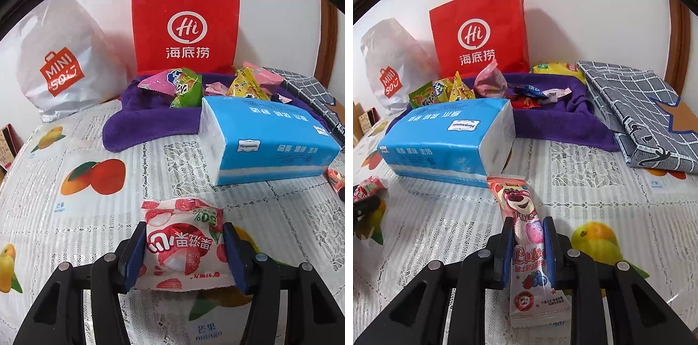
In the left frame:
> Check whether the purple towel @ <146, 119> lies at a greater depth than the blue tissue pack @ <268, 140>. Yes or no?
Yes
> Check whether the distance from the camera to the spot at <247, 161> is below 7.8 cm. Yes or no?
No
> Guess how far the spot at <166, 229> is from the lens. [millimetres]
About 100 mm.
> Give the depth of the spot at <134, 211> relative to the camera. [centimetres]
I'd say 13.6 cm.
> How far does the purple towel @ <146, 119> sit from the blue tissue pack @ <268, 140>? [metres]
roughly 0.135 m
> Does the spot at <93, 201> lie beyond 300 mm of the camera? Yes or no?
No
